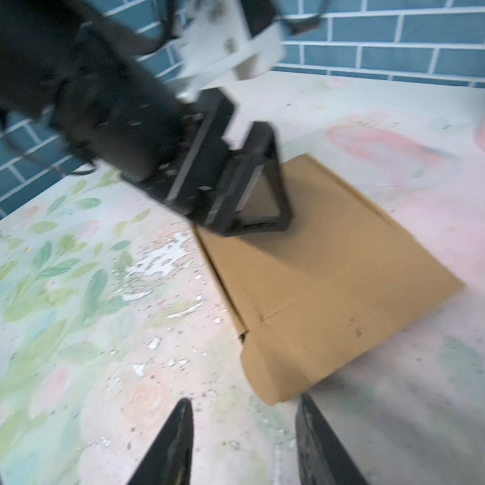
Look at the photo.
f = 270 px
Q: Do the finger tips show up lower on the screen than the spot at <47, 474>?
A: no
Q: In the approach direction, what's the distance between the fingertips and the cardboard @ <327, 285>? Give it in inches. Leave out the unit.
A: 4.7
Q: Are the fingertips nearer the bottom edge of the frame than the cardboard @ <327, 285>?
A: yes
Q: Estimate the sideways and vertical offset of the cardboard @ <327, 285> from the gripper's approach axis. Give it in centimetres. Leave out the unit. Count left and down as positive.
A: [-7.0, 2.9]
